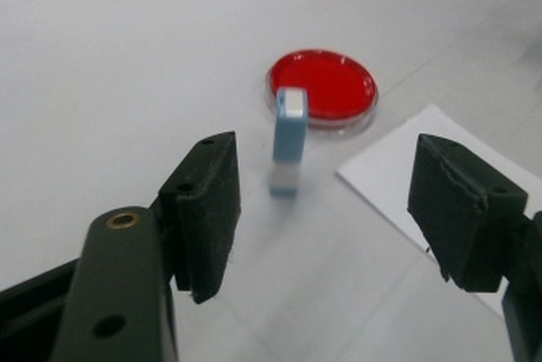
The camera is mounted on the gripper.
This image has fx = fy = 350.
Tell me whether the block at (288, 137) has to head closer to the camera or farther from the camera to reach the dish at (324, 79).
farther
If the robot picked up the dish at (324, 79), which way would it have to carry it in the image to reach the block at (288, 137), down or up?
down
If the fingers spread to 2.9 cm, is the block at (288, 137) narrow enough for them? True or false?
true
